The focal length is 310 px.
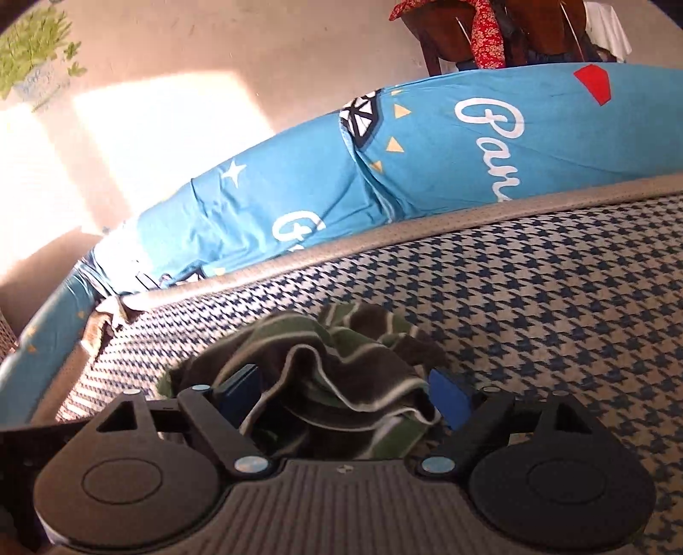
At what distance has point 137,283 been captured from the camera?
594 mm

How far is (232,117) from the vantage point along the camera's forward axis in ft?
2.86

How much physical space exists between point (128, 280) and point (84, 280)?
141 mm

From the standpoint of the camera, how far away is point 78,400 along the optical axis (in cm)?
43.3

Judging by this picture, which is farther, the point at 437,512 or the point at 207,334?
the point at 207,334

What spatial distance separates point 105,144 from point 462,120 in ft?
3.04

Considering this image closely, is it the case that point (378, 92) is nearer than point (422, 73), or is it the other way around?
point (378, 92)

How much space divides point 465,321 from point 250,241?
33.8cm

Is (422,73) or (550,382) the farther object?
(422,73)

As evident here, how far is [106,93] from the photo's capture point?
0.59m

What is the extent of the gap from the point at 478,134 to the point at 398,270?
0.644 ft

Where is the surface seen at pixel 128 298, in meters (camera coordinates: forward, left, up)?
(0.585, 0.473, -0.005)

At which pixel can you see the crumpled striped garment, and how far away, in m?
(342, 376), 0.194 m

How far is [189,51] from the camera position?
69.5 centimetres

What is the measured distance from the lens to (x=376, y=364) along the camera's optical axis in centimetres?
19.7

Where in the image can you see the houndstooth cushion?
(555, 299)

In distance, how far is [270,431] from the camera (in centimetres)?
18.6

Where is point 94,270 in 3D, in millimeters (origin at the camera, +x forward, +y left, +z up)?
(600, 606, 62)

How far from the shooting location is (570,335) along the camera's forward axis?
0.21 metres
